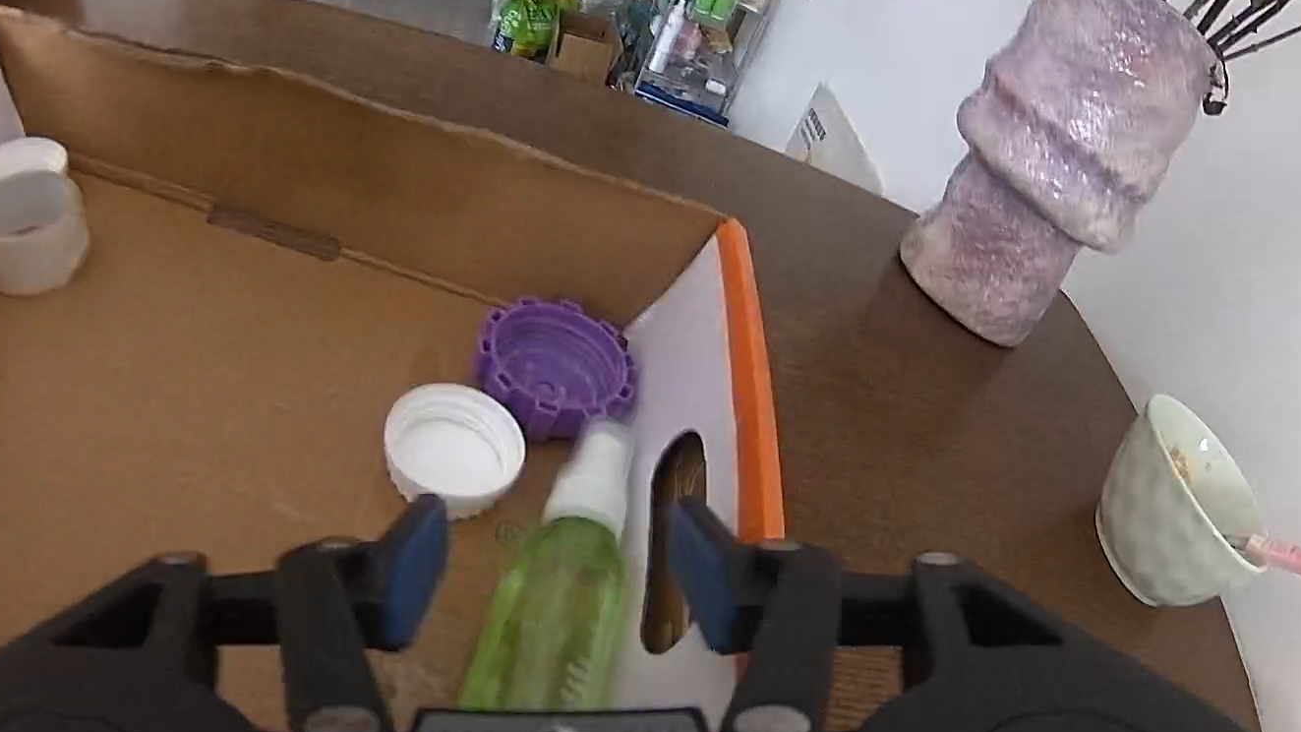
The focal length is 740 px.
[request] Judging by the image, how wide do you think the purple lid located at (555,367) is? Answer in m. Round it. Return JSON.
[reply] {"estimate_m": 0.05}
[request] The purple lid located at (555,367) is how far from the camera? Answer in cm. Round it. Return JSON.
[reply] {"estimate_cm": 24}
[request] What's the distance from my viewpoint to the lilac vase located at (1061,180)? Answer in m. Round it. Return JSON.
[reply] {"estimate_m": 0.32}
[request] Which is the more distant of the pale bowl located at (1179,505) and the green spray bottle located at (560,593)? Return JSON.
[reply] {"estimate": "pale bowl"}
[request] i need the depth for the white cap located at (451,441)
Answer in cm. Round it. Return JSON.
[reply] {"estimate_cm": 21}
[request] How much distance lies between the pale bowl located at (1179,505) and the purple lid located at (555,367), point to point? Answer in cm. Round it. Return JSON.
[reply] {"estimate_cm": 30}
